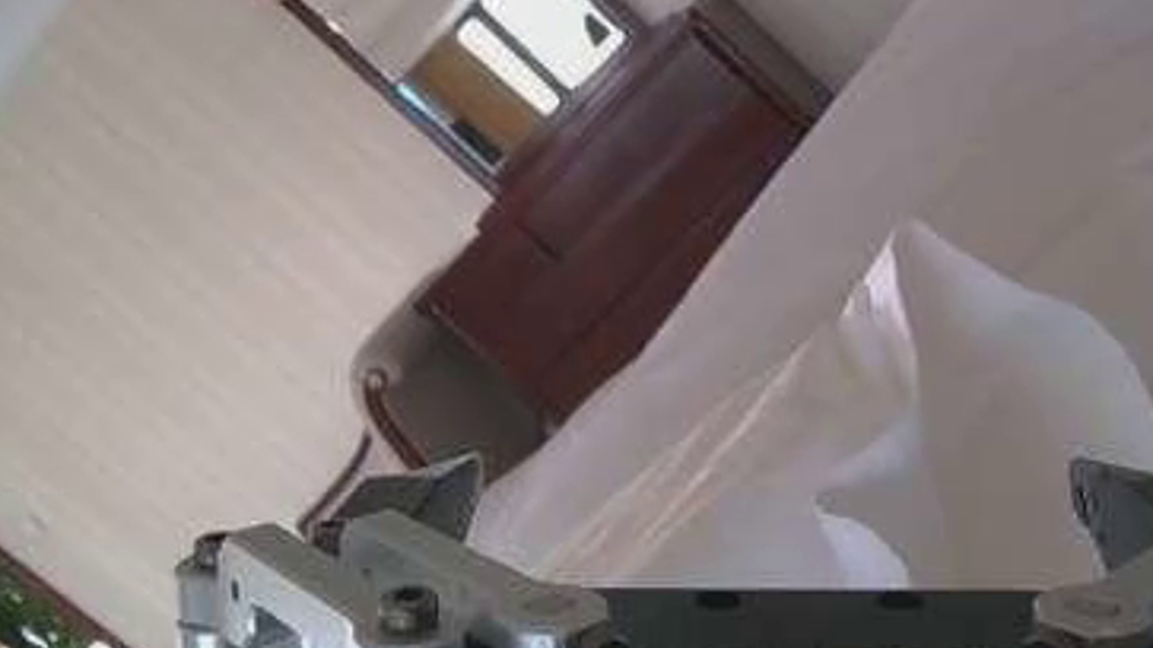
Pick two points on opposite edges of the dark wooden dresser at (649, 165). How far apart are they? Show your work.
True size ≈ 115.0 cm
Opposite edges: (487, 358), (762, 33)
Apparent size = √((762 − 487)² + (358 − 33)²) = 426 px
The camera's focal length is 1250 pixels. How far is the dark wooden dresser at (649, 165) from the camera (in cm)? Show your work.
Depth = focal length × true size ÷ apparent size = 1250 × 115.0 ÷ 426 = 337.4 cm
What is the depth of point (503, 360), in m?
3.404
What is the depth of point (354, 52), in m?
3.610
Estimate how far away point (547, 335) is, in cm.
336.2
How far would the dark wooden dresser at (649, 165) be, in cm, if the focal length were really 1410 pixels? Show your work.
Depth = focal length × true size ÷ apparent size = 1410 × 115.0 ÷ 426 = 380.6 cm
